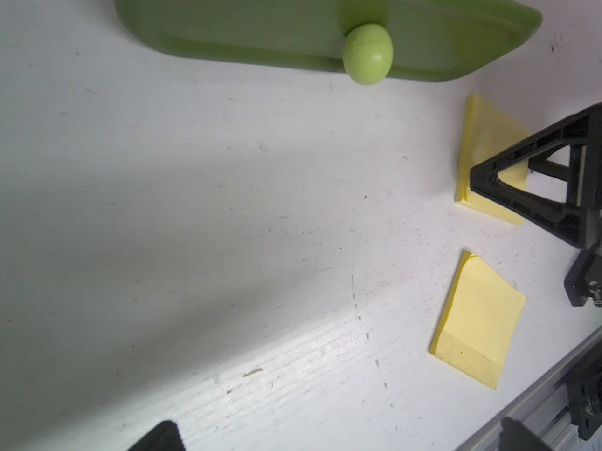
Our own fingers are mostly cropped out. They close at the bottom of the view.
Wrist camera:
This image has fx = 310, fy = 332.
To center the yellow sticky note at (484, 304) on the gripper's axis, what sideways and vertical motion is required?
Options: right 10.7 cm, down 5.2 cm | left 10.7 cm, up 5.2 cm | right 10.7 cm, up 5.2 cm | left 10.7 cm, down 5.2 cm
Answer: right 10.7 cm, down 5.2 cm
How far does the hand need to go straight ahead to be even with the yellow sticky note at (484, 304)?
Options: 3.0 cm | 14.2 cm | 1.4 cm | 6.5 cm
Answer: 14.2 cm
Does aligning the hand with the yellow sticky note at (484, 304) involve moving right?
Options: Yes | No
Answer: Yes
